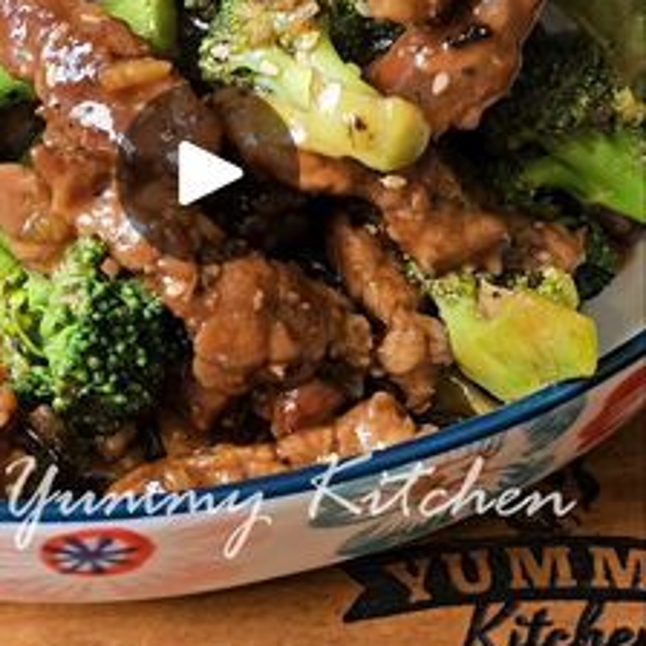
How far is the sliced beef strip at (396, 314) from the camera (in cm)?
33.1
